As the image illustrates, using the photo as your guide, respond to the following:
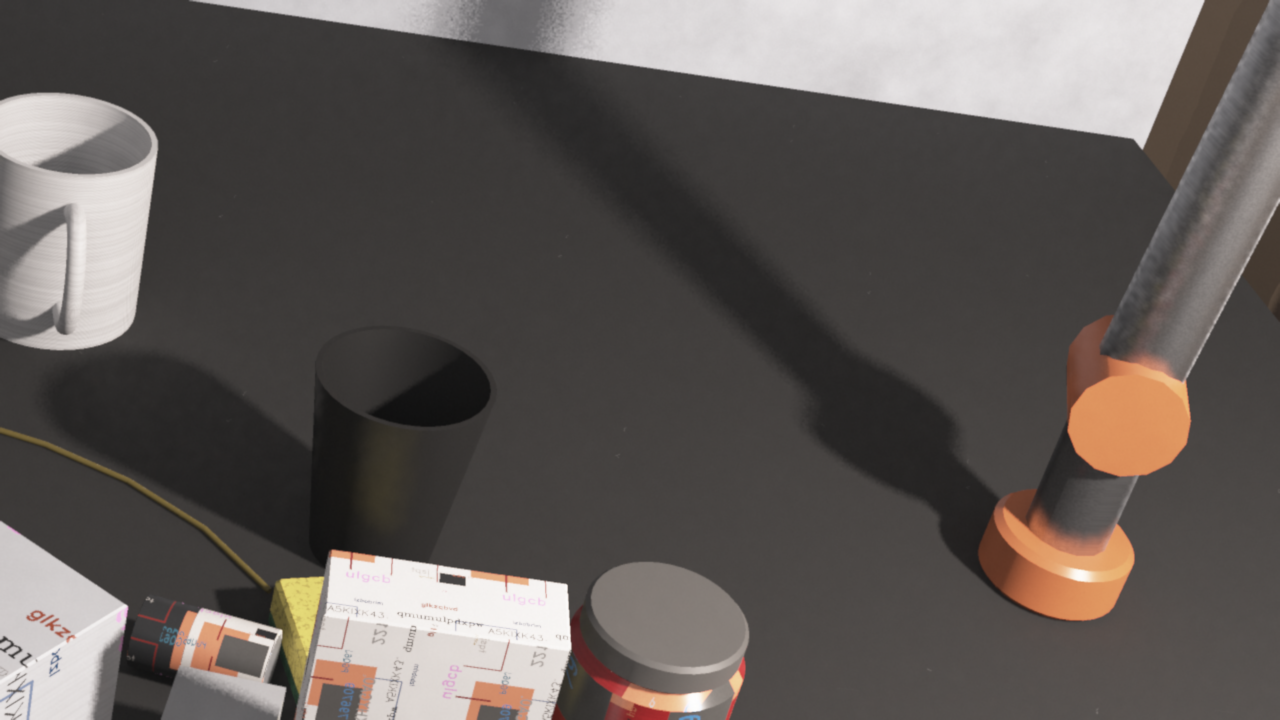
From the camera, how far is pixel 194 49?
145.7 centimetres

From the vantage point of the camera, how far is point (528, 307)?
4.176ft

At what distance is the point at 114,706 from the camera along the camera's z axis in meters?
0.905

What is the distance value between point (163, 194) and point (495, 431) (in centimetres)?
28.7

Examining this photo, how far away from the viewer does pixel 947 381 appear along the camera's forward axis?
1.322m

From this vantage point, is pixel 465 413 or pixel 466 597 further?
pixel 465 413

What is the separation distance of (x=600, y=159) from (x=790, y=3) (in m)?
0.247

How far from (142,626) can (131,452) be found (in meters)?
0.169

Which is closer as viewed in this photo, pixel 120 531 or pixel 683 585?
pixel 683 585

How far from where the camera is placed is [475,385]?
1.013m

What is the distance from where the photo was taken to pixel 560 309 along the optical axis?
1280 millimetres

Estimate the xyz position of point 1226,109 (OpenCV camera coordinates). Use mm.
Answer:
(284, -121, 1004)

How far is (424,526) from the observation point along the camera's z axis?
100.0 centimetres

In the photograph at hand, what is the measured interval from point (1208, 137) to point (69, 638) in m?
0.591

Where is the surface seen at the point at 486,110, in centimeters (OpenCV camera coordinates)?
(-11.0, -17.9, 148.9)

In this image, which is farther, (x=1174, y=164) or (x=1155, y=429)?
(x=1174, y=164)

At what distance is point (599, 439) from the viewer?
1.171 m
